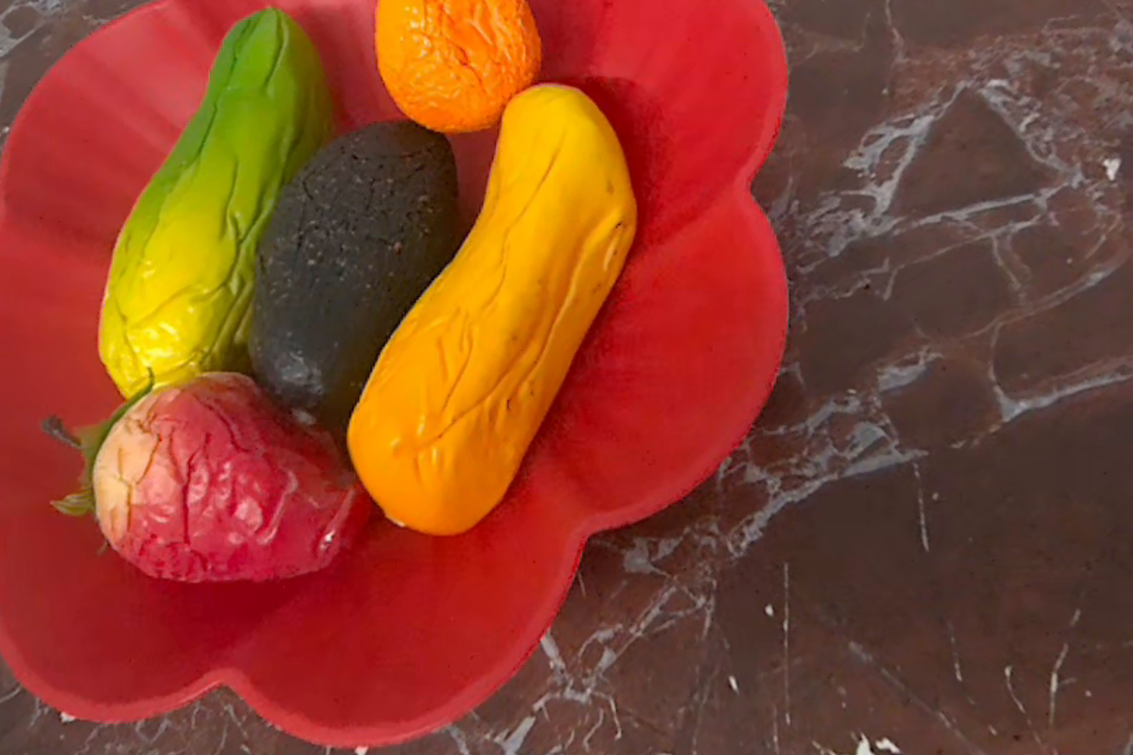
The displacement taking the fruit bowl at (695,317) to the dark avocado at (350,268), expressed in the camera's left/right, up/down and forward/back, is 3.7 inches to the left, 0.5 inches up and 0.5 inches forward.
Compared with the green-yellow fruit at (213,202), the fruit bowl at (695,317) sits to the right in the photo.
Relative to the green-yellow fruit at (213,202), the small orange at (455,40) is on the right in the image.
